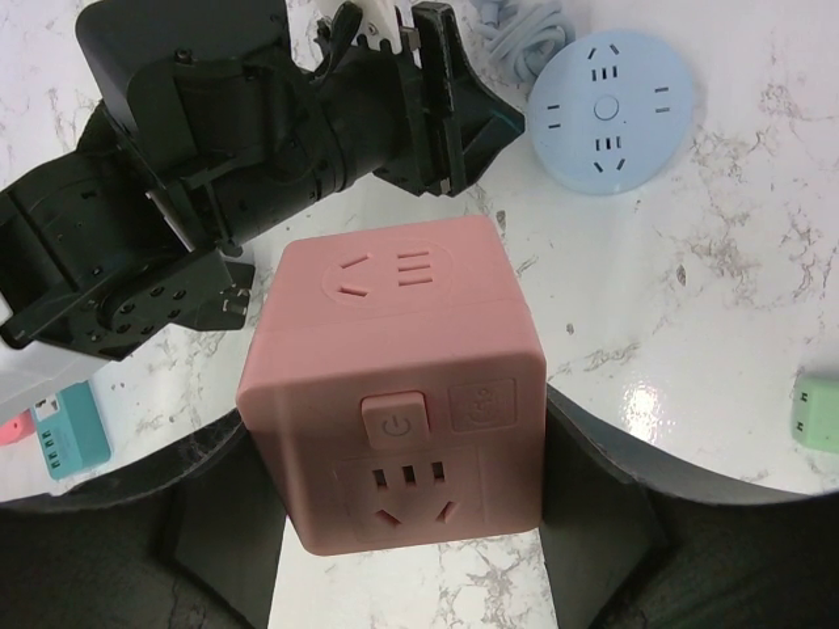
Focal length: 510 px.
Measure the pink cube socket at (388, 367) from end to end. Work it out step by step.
Real span ≈ 8.1 cm
Edge pixels: (371, 231), (412, 544)
Apparent span = √((412 - 371)² + (544 - 231)²) = 316 px
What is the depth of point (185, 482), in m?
0.075
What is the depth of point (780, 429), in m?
0.321
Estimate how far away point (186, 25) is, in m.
0.173
